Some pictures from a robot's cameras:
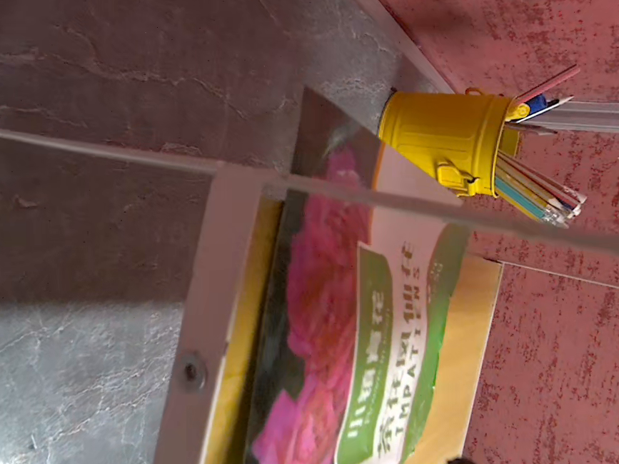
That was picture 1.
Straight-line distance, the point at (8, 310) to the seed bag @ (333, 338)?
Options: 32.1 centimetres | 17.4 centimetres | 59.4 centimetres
17.4 centimetres
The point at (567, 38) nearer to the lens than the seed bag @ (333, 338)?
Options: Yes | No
No
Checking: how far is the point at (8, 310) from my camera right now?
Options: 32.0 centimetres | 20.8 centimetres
20.8 centimetres
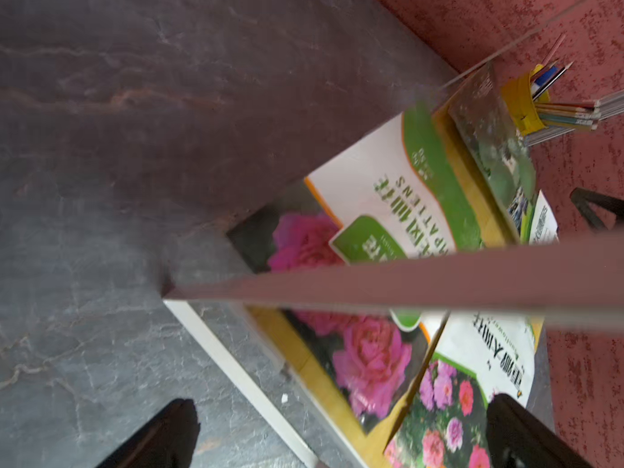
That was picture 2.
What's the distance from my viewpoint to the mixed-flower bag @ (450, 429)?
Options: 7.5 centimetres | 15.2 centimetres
15.2 centimetres
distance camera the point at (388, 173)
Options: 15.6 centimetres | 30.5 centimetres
15.6 centimetres
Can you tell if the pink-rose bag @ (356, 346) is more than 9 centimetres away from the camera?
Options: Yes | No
Yes
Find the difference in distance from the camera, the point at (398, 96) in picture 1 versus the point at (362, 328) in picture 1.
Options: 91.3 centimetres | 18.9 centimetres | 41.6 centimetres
41.6 centimetres
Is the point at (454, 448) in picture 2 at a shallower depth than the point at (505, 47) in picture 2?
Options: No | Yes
Yes
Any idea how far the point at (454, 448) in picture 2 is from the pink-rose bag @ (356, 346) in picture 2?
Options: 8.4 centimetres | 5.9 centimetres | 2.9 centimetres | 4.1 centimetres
8.4 centimetres
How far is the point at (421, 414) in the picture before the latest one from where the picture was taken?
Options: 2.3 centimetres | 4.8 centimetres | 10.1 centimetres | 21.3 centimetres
21.3 centimetres
